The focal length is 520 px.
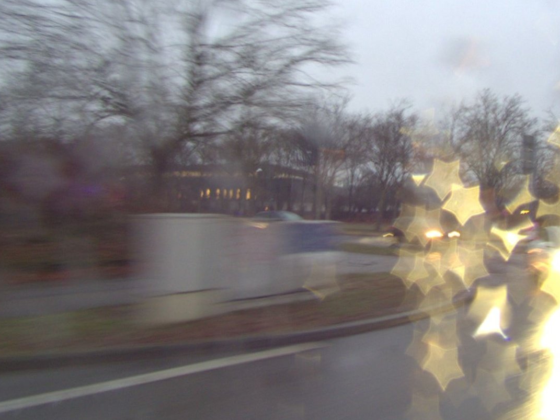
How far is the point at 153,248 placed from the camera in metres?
6.95

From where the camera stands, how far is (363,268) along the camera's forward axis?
1411cm

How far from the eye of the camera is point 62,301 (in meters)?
8.51

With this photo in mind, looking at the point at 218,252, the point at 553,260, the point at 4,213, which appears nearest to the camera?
the point at 218,252

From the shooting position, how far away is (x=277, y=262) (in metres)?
7.99

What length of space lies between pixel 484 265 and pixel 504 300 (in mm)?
7184

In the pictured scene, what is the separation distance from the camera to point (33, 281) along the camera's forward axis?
10.3 meters

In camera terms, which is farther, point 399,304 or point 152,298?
point 399,304

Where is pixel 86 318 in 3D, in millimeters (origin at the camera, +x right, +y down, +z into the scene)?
(-2543, 1389, 7285)

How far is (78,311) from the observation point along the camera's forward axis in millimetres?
7535

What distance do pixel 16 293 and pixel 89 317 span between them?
7.88 feet

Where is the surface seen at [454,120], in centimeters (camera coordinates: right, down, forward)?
(1890, -932, 5446)

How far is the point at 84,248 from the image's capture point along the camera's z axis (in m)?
11.7

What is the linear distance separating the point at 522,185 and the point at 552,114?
31.5 metres

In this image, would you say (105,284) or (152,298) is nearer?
(152,298)

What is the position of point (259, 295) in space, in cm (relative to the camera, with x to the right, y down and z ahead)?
(-28, 123, 779)

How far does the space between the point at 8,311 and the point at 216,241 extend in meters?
3.04

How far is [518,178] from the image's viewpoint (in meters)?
69.4

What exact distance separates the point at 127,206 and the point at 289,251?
882cm

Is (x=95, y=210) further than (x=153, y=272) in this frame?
Yes

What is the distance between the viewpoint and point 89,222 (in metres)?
13.2

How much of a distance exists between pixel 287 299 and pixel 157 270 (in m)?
2.18

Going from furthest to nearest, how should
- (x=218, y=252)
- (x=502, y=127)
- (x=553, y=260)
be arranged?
1. (x=502, y=127)
2. (x=553, y=260)
3. (x=218, y=252)
